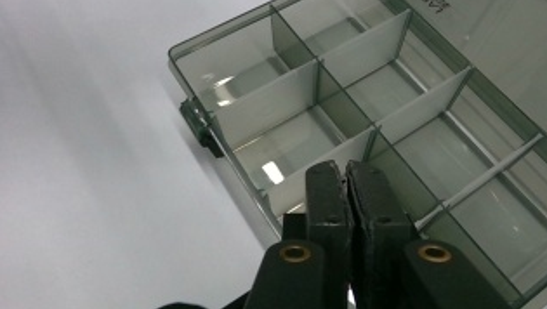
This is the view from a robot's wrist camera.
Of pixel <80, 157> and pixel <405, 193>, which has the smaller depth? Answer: Pixel <405, 193>
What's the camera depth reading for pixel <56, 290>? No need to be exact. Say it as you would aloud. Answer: Nineteen centimetres
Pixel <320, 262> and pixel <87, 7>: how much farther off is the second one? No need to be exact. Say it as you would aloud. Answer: Twenty-two centimetres
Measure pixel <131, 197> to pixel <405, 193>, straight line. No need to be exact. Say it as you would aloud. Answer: Fifteen centimetres
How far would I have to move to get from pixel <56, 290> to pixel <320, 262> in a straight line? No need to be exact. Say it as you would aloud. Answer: Eighteen centimetres
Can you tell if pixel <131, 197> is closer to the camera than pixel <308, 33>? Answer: Yep
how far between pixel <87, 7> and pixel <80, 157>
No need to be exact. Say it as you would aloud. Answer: Twelve centimetres
